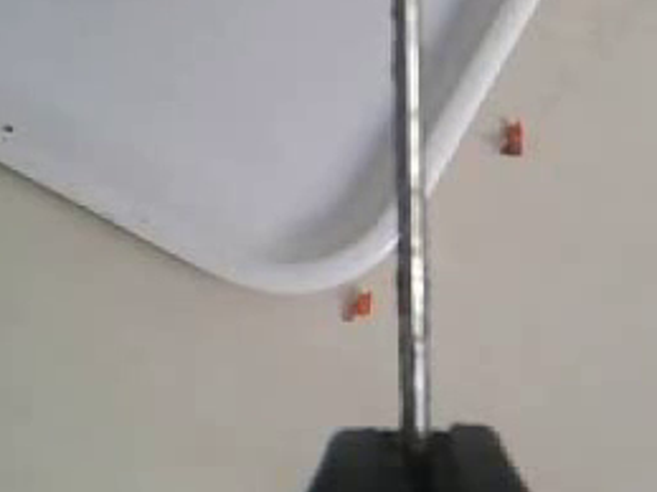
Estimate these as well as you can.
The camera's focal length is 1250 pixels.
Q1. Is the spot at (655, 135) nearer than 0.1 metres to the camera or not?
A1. No

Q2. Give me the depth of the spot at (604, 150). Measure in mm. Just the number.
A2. 275

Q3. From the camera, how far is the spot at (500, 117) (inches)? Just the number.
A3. 11.1

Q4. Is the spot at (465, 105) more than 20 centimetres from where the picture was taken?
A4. Yes

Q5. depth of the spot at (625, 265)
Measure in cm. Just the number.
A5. 26.7

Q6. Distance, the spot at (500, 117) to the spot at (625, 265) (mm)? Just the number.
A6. 44

